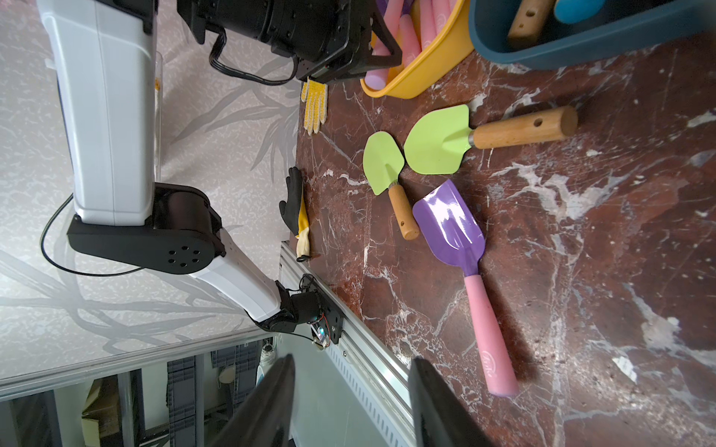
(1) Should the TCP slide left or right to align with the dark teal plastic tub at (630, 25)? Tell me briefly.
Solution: right
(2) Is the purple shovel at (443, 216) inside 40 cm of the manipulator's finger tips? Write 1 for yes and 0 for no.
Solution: 1
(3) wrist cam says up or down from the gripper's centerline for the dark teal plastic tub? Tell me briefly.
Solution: Shift up.
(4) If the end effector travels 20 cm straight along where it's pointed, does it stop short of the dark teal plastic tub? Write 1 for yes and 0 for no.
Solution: 0
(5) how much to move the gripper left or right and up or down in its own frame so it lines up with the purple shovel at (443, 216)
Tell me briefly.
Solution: Go 10.8 cm to the right and 3.5 cm down.
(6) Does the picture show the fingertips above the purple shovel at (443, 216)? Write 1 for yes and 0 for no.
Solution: 0.
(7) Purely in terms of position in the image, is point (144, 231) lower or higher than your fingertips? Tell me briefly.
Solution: In the image, point (144, 231) appears higher than the fingertips.
